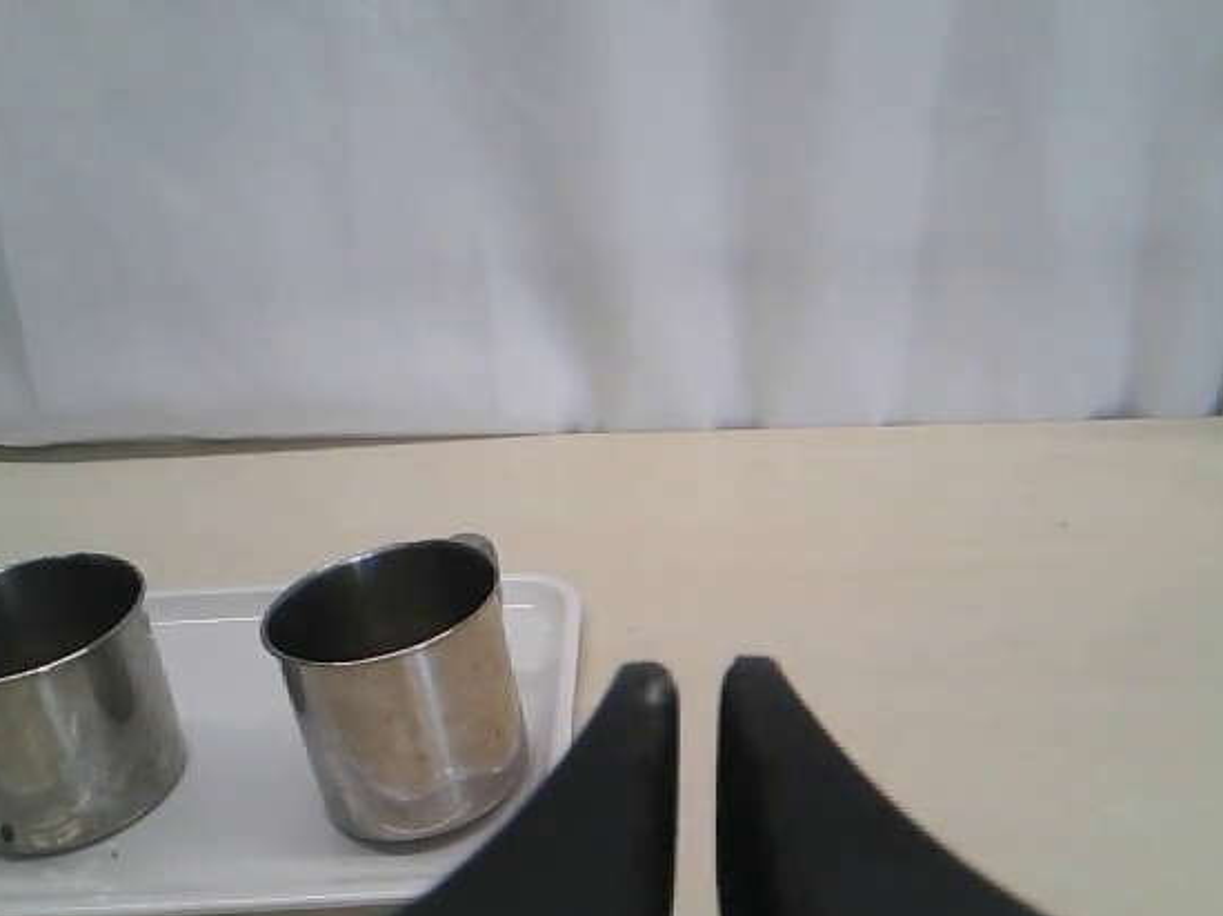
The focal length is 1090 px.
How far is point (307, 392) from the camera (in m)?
0.700
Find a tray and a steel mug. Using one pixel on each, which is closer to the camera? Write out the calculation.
Tray: pixel (241, 839), depth ≈ 40.1 cm
Steel mug: pixel (436, 694), depth ≈ 36.4 cm
Depths: 36.4 < 40.1
Closer: steel mug
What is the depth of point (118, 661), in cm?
39.0
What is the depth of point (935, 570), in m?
0.553
